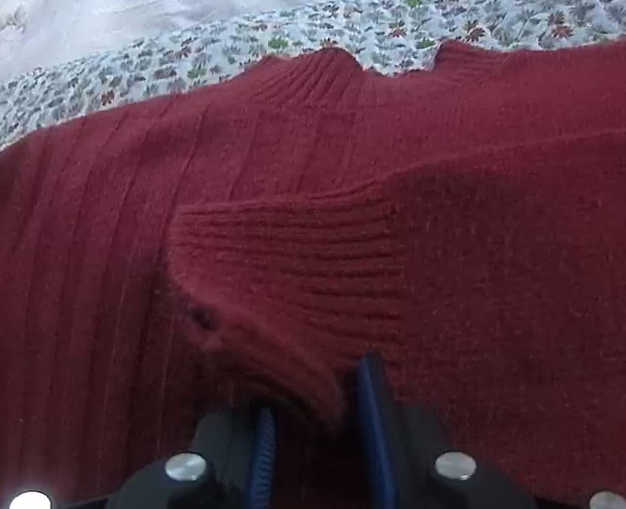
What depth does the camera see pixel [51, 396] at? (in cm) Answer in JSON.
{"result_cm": 18.0}
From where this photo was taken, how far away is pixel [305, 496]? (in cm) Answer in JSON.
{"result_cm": 12.9}
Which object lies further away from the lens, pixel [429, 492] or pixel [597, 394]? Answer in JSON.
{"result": "pixel [597, 394]"}
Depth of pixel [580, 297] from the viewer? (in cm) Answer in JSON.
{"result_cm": 12.7}
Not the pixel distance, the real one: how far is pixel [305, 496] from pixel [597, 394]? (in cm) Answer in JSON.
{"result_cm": 8.4}
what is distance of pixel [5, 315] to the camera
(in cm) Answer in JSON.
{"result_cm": 20.5}
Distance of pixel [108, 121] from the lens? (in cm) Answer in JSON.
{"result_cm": 24.9}
